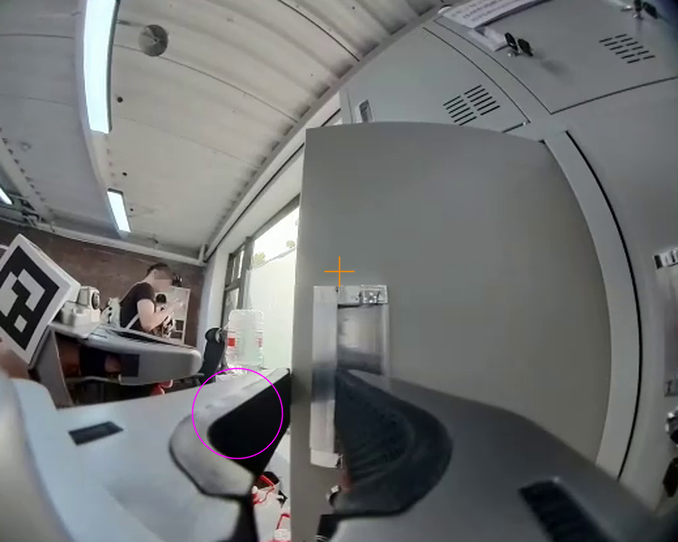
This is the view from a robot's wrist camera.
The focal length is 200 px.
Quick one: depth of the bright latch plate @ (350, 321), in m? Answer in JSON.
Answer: {"answer_m": 0.11}
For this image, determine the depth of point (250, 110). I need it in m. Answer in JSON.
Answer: {"answer_m": 1.27}
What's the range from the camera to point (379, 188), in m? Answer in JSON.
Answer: {"answer_m": 0.12}
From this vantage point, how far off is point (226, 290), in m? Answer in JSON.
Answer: {"answer_m": 3.11}
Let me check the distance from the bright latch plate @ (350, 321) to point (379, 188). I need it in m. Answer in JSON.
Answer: {"answer_m": 0.09}
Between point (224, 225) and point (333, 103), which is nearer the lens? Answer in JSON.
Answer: {"answer": "point (333, 103)"}
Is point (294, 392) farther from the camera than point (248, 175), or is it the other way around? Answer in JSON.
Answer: {"answer": "point (248, 175)"}
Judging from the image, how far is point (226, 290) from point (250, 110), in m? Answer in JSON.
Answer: {"answer_m": 2.80}
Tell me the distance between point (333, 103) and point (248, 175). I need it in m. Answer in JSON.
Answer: {"answer_m": 1.30}
